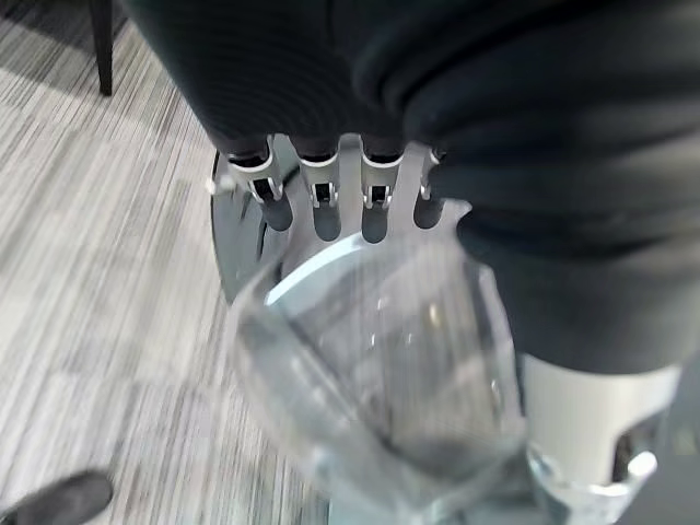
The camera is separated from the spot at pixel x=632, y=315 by 58 mm.
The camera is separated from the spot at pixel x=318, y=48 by 62 mm.
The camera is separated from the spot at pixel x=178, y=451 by 543 mm.
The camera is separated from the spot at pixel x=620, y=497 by 74 mm.
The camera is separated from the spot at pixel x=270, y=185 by 145 mm.
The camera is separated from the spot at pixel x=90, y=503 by 457 mm.
